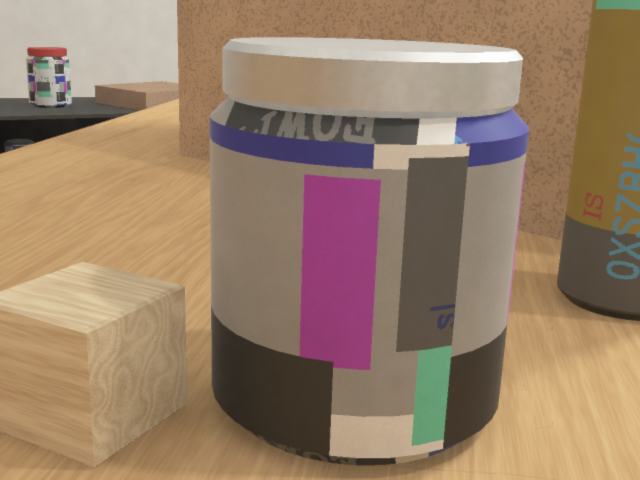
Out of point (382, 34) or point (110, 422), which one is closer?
point (110, 422)

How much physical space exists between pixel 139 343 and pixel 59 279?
0.03 m

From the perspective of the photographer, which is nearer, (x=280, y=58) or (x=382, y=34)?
(x=280, y=58)

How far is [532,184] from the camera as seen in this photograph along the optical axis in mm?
420

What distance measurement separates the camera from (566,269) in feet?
1.05

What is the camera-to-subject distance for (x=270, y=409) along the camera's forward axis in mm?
199

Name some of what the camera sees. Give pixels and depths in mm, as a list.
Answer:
- block (90, 359): 189 mm

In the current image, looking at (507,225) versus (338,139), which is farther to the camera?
(507,225)

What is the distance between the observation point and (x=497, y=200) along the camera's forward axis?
190 mm

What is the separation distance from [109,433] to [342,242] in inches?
3.15

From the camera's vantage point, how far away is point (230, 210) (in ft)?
0.64

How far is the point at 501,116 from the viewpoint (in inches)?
7.54

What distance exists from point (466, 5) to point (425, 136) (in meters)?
0.28

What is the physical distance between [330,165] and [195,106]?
1.434 ft

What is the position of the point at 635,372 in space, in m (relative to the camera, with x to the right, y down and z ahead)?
(0.107, 0.045, 0.262)

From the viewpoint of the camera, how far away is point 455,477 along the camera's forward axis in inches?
7.84

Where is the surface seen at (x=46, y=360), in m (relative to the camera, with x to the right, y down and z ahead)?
(-0.069, 0.030, 0.195)

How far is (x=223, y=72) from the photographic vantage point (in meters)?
0.20
